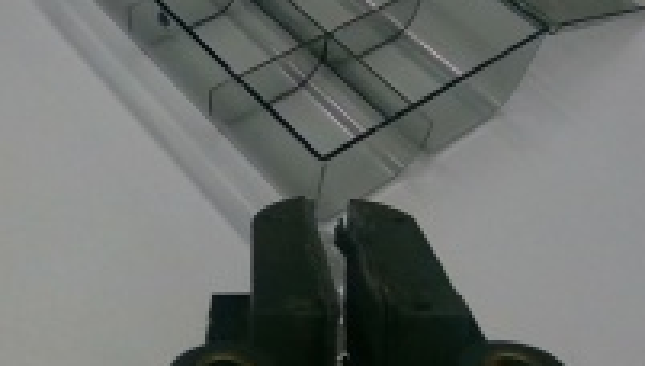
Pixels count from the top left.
At what distance from the camera does the point at (136, 168) appear, in inches?
10.6 inches.
Where along the depth axis is the point at (640, 72), counting from the camera, in inches?
13.6 inches.
Of the point at (155, 56) and the point at (216, 361), is the latter farther from the camera?
No.
